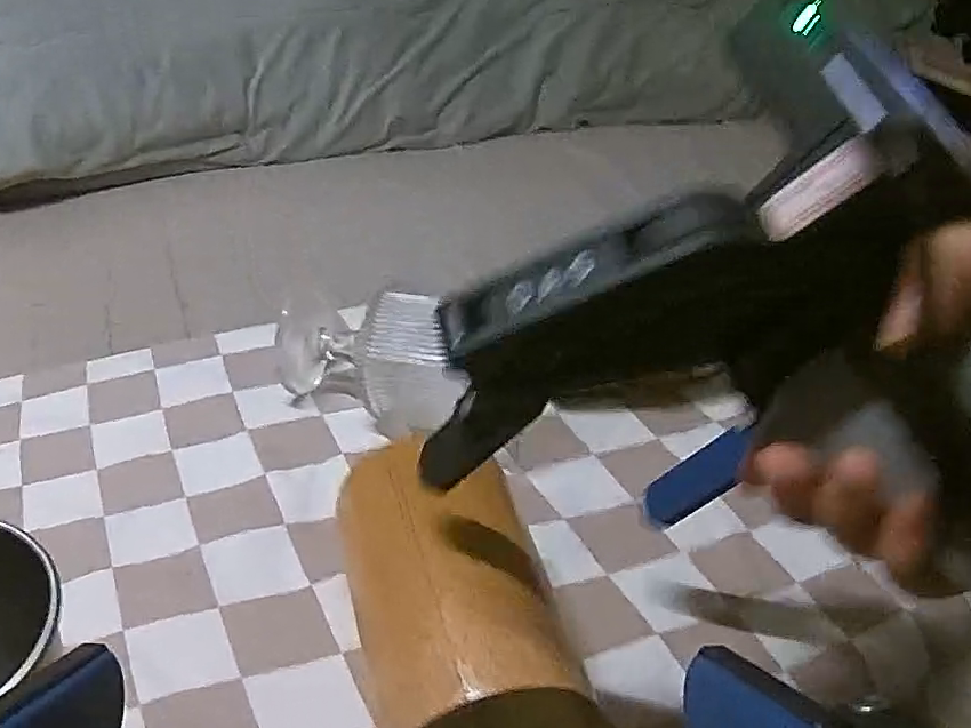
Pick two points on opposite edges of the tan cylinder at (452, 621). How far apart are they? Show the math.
Actual size ≈ 6.2 cm
Edges: (364, 658), (545, 583)
Apparent size = √((545 - 364)² + (658 - 583)²) = 196 px
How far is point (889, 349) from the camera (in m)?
0.202
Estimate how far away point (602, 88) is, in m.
1.101
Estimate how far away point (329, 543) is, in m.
0.365
